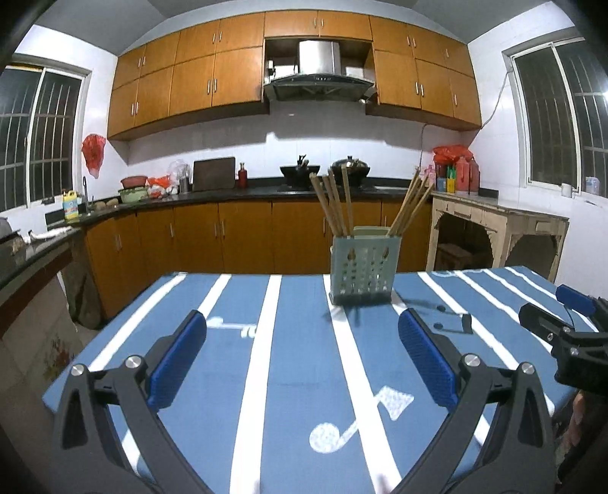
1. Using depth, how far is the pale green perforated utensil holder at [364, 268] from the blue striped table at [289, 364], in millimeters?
227
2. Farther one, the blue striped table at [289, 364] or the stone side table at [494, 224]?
stone side table
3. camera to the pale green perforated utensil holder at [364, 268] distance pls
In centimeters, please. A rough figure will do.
43
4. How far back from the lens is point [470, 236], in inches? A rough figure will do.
61
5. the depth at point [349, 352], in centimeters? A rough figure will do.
32
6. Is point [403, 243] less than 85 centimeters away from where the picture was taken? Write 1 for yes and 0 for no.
0
